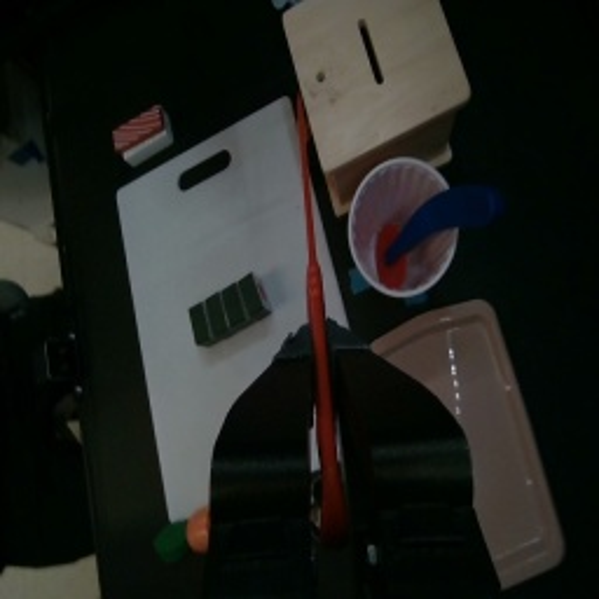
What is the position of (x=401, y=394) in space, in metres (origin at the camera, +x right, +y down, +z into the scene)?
(0.024, 0.017, 0.089)

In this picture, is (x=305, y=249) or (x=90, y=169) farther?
(x=90, y=169)

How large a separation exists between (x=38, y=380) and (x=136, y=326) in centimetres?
14.0

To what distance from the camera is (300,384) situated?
0.313ft

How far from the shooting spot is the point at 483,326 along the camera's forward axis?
418 millimetres

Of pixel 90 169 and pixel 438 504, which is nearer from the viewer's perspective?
pixel 438 504

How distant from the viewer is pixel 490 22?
18.31 inches

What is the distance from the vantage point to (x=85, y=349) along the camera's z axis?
52.6 cm

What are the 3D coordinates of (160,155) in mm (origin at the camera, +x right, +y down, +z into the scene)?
(-211, -161, 541)

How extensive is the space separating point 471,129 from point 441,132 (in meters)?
0.09

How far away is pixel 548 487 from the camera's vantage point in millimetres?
382

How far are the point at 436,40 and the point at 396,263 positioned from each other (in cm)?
17.2

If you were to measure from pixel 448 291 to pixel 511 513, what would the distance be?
19.1 cm

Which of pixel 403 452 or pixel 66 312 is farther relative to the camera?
pixel 66 312

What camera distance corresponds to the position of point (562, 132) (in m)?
0.43

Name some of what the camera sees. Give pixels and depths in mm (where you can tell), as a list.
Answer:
- board (211,223): 509 mm
- red knife (319,293)
- sushi (232,312): 444 mm

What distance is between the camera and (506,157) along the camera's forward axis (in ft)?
1.44

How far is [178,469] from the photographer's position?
0.47 m
